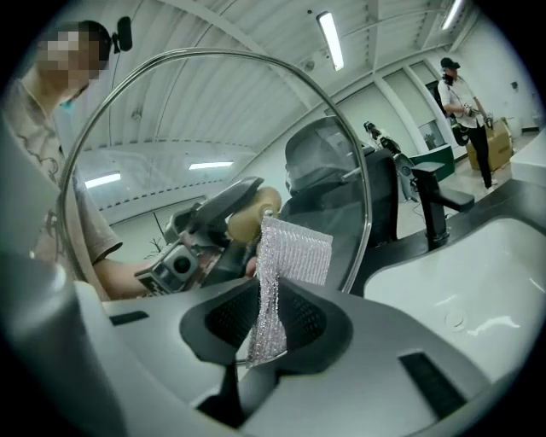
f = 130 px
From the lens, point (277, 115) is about 2.7 m away.
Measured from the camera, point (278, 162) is 3.6 m away.
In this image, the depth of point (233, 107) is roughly 1.8 m.
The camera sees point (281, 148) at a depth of 3.5 m.
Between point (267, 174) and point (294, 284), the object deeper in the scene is point (267, 174).
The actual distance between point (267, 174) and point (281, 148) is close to 0.9 m.
